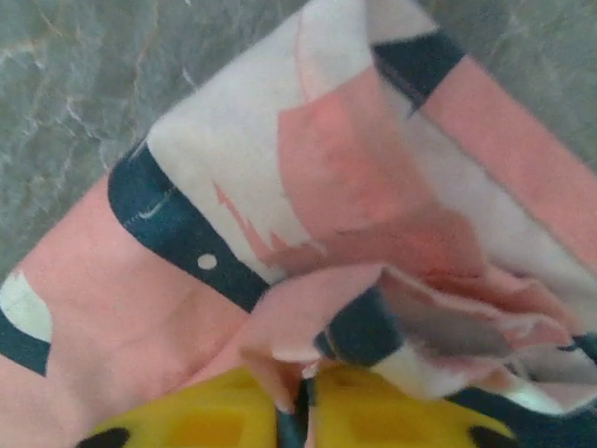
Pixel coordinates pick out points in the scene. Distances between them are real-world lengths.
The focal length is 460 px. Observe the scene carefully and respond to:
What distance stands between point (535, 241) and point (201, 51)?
0.222 ft

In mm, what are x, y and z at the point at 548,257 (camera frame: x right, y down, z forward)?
(42, 6, 77)

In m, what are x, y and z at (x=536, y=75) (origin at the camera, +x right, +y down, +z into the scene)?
(0.038, -0.024, 0.073)

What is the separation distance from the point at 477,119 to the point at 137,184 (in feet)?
0.202

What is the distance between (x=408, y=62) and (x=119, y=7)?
55mm

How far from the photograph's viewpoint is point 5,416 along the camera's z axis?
11.2 centimetres

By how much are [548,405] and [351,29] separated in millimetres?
71

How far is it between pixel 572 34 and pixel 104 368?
110mm

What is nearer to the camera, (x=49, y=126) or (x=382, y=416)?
(x=382, y=416)

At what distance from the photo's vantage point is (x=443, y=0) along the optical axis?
2.82 inches

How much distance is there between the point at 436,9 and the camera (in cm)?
7.2

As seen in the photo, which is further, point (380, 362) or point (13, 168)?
point (13, 168)

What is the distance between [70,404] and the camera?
10.7 centimetres

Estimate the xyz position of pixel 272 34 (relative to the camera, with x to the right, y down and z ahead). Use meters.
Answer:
(-0.004, -0.031, 0.074)

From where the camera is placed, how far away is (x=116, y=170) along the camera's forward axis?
9.0cm

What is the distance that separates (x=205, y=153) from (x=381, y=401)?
4.9cm

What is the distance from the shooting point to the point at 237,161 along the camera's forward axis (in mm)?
76

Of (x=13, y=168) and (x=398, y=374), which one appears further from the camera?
(x=13, y=168)

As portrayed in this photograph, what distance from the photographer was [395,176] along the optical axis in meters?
0.073

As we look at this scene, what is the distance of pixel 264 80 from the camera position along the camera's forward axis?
0.238 ft

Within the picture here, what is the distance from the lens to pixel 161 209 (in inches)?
3.39
